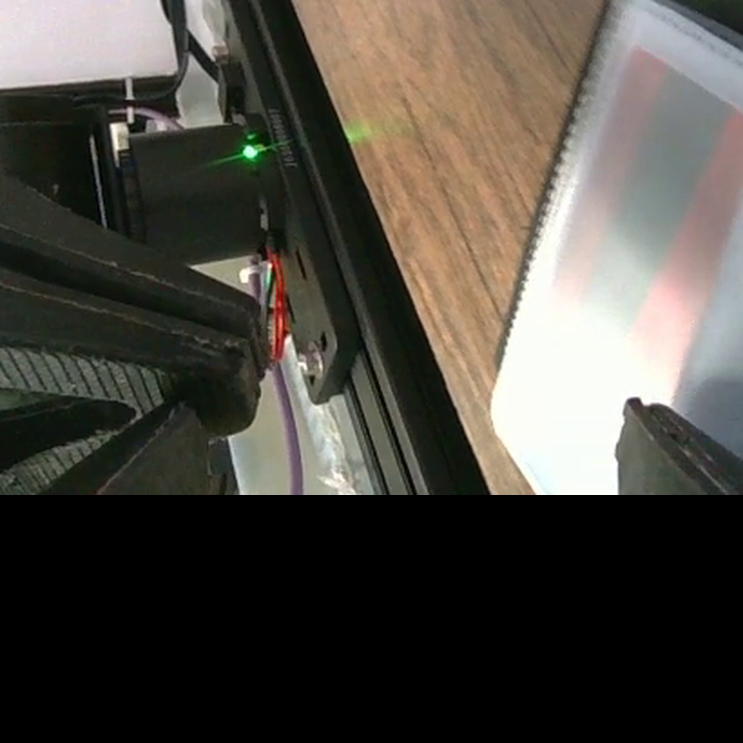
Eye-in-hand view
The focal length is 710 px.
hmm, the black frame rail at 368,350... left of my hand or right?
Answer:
left
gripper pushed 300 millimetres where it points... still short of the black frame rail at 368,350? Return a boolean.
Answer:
false
